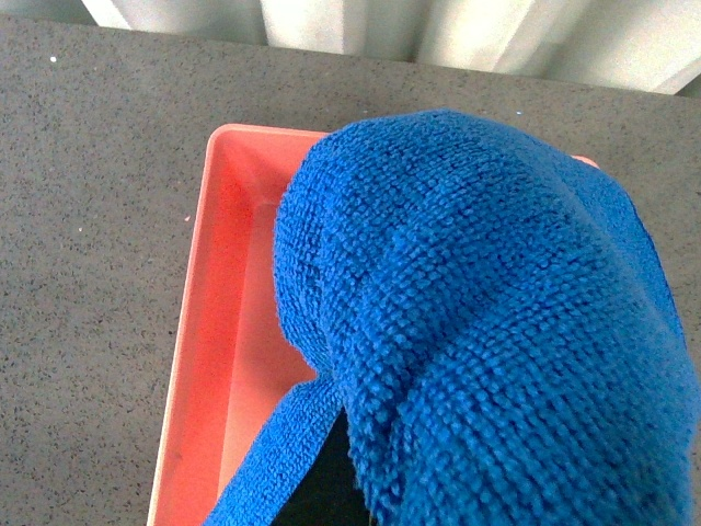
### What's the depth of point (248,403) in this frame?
Somewhere near 32.6cm.

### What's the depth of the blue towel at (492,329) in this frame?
Somewhere near 6.6cm.

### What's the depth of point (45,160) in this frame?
Somewhere near 38.3cm.

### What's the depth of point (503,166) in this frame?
Somewhere near 8.3cm.

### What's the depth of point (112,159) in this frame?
Somewhere near 38.7cm.

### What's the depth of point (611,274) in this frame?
Somewhere near 7.3cm.

